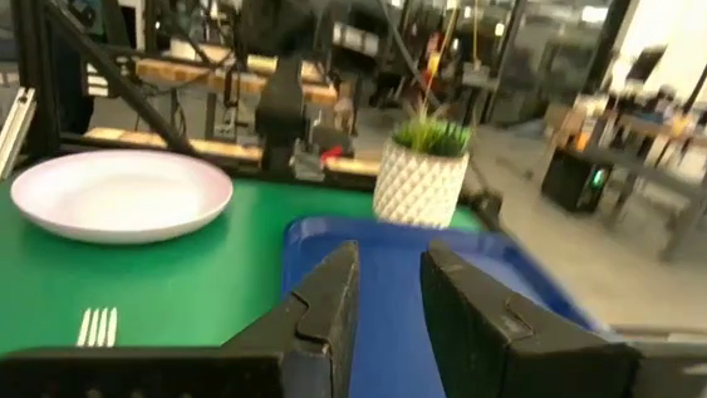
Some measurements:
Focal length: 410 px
**Depth of point <607, 156> from the viewer, in cm?**
325.8 centimetres

**Can you tell how far point <505, 271> is from the camera, in cm?**
55.0 centimetres

**Which sits closer to the camera, point <497, 160> or point <381, 235>, in this frame?**
point <381, 235>

**Kindly provide the distance between point <497, 160> and point <69, 134>. Report lengths in cm.**
433.7 centimetres

**Where along the depth axis is point <69, 134>, counting from the camera, in cm?**
66.0 centimetres

**How far is point <607, 156> away from point <505, 271>, in cm?**
331.3 centimetres

**How far back from the lens is point <280, 204>, in cm?**
62.2 centimetres

**How far does point <339, 214> lie from the point of view of this shot, in cm?**
63.1 centimetres

